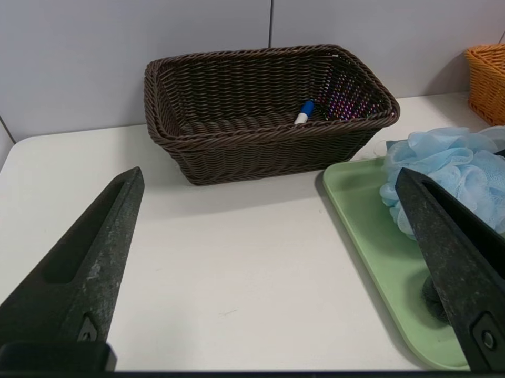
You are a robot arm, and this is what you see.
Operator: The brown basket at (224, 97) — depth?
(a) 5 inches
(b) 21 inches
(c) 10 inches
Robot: (b)
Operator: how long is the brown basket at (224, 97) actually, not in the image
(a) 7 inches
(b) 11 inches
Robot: (b)
